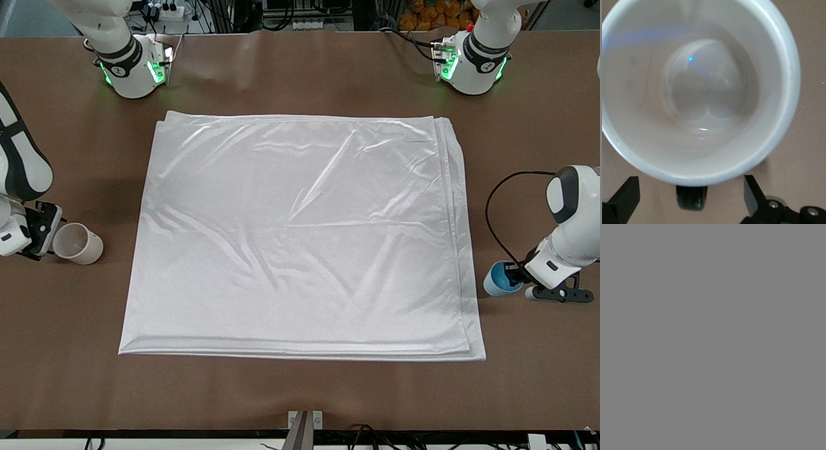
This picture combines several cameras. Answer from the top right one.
How far must the fingertips go to be at the white mug near 693,89?
Answer: 3.2 inches
